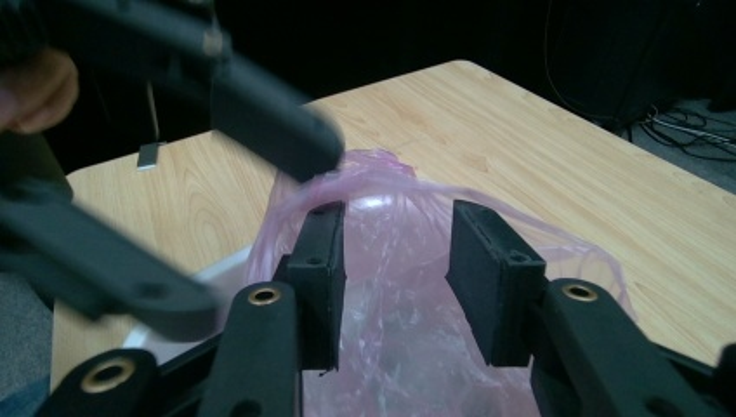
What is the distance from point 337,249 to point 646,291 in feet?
1.064

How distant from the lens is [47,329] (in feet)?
3.306

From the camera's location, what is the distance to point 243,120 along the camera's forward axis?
9.9 centimetres

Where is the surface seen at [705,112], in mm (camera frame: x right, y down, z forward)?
(1550, -440, 1718)

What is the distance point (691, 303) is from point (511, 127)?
26.6 centimetres

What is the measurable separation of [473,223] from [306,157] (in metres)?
0.043

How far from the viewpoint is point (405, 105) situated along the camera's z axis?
0.522 meters

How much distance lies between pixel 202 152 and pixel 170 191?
0.073 meters

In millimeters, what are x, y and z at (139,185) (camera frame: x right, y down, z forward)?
(-252, -26, 416)

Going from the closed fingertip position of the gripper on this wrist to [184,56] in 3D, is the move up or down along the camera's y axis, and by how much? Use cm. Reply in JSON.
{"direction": "up", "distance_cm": 4.0}

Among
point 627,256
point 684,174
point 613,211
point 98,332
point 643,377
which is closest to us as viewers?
point 643,377

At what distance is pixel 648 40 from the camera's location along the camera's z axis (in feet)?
4.137

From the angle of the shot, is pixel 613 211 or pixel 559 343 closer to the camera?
pixel 559 343

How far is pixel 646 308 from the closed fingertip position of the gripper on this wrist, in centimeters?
28.2

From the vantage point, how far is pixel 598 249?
326 mm

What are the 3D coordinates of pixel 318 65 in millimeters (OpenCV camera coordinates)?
(-133, -390, 1027)

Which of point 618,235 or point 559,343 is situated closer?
point 559,343

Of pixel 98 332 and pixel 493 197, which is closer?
pixel 98 332

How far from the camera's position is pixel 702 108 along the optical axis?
173.4 centimetres

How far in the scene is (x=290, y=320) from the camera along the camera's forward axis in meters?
0.061

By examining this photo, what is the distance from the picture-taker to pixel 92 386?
5.2 cm

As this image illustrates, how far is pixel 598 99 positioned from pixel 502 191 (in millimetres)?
1376

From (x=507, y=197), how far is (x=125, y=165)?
1.424 feet

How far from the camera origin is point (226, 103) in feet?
0.317

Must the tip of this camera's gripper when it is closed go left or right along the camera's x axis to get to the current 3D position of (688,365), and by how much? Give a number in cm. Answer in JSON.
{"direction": "right", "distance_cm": 4.3}

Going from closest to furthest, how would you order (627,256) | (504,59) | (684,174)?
(627,256) < (684,174) < (504,59)

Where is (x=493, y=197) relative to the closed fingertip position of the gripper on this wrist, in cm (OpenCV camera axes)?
(12.0, -1.8, 27.1)
